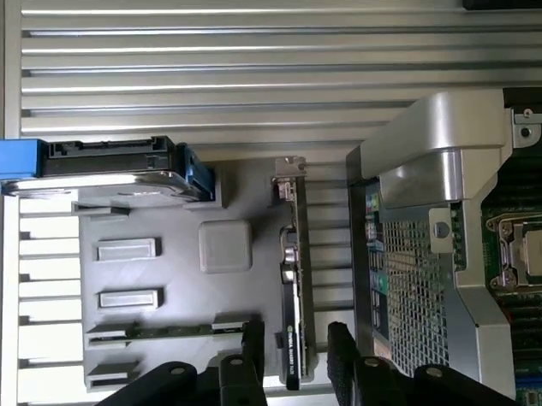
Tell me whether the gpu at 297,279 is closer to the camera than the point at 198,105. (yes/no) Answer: yes
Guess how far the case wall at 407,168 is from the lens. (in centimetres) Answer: around 22.0 centimetres
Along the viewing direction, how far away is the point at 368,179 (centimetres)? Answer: around 28.3 centimetres
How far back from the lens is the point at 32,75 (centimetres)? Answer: around 33.8 centimetres
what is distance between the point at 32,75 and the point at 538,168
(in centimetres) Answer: around 50.9 centimetres
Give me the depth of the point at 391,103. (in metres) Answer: around 0.345 metres
